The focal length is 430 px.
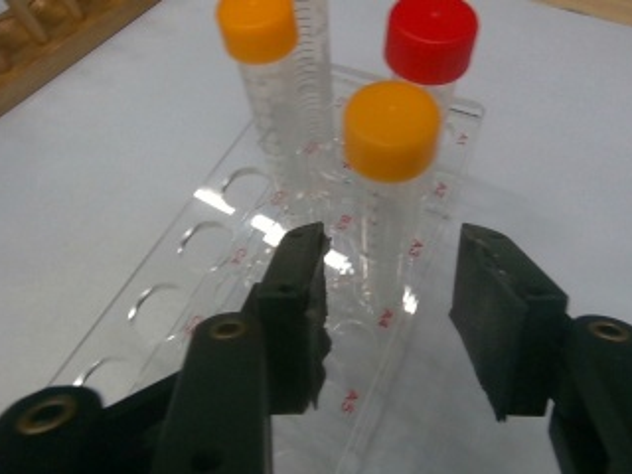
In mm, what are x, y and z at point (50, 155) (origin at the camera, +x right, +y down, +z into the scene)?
(-156, -48, 264)

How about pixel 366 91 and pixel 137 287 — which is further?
pixel 137 287

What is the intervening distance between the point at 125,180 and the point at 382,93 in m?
0.20

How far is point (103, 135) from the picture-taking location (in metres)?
0.27

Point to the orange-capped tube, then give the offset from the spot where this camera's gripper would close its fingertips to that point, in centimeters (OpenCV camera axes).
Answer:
(390, 186), offset (-0.1, -1.8, -1.6)

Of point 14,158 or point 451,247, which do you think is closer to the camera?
point 451,247

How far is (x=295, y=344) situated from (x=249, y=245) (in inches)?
2.65

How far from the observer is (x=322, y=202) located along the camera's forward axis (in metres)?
0.14

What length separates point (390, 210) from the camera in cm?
10.5

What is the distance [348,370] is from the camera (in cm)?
11.4

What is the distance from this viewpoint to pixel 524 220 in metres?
0.21

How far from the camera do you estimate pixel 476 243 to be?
9.0 centimetres

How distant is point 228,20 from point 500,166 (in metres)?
0.17

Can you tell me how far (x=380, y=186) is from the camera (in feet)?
0.32

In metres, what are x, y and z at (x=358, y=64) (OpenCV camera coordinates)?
(0.028, -0.114, 0.280)

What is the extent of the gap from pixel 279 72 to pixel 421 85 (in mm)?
44

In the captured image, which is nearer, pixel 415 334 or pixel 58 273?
pixel 415 334

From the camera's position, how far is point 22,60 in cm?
28.8
